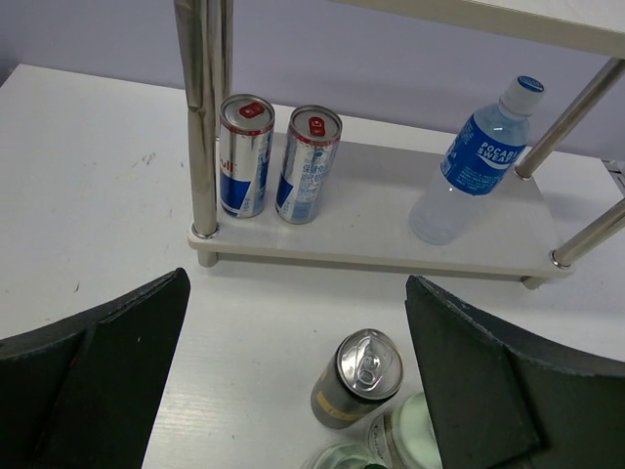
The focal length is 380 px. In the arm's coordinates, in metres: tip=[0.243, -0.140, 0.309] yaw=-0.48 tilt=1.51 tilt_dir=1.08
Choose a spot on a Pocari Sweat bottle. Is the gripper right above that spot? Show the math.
Pocari Sweat bottle: pixel (491, 141)
Where the gripper would land: (240, 423)
Offset right in the image ≈ 0.193 m
Offset up in the image ≈ 0.217 m
Image right, in the arm's axes = (cos(yaw), sin(yaw)) = (cos(-0.48), sin(-0.48)) = (0.887, -0.462)
Image up, in the arm's axes = (-sin(yaw), cos(yaw)) = (0.462, 0.887)
Move = offset right · image right + offset up · image up = 0.193 · (0.887, -0.462) + 0.217 · (0.462, 0.887) = (0.271, 0.103) m
Goal = tip + move = (0.243, -0.140) + (0.271, 0.103) = (0.514, -0.037) m
Distance to move = √(0.271² + 0.103²) = 0.290 m
Lined up (within 0.02 m)? 0.290 ≥ 0.02, so no
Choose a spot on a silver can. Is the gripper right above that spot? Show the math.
Silver can: pixel (313, 137)
Where the gripper would land: (240, 423)
Offset right in the image ≈ 0.027 m
Offset up in the image ≈ 0.212 m
Image right, in the arm's axes = (cos(yaw), sin(yaw)) = (cos(-0.48), sin(-0.48)) = (0.887, -0.462)
Image up, in the arm's axes = (-sin(yaw), cos(yaw)) = (0.462, 0.887)
Move = offset right · image right + offset up · image up = 0.027 · (0.887, -0.462) + 0.212 · (0.462, 0.887) = (0.122, 0.176) m
Goal = tip + move = (0.243, -0.140) + (0.122, 0.176) = (0.365, 0.036) m
Distance to move = √(0.122² + 0.176²) = 0.214 m
Lined up (within 0.02 m)? 0.214 ≥ 0.02, so no
